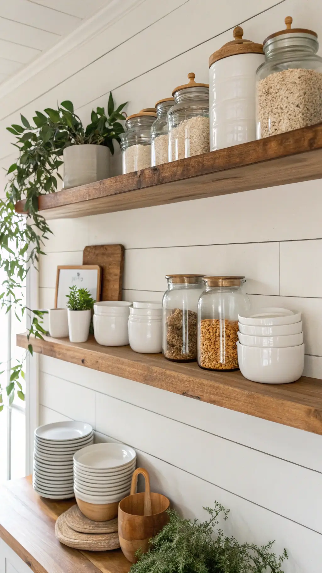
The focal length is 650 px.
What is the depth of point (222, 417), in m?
1.659
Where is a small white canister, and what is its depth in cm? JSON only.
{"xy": [233, 91], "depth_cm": 138.1}
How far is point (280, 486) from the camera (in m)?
1.514
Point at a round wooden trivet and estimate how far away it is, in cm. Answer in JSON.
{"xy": [85, 538], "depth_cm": 178.3}
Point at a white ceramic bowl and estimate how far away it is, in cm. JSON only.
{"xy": [271, 363], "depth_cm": 138.2}
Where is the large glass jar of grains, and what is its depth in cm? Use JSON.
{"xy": [219, 321], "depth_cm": 151.4}
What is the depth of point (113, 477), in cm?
185.8
